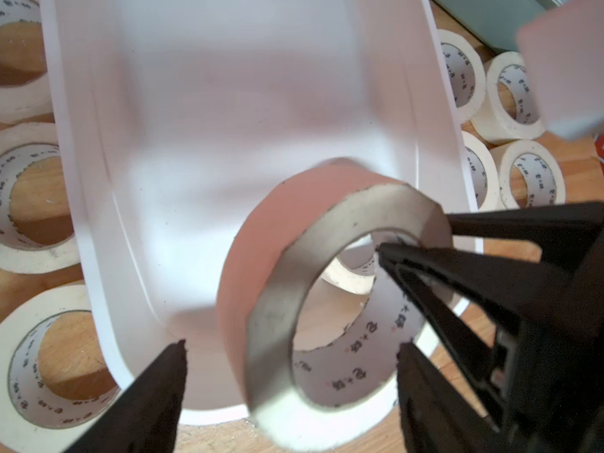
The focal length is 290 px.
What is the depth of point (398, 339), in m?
0.149
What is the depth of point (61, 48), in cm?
20.1
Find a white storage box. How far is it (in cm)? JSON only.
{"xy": [243, 61], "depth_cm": 32.5}
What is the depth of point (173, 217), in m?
0.286
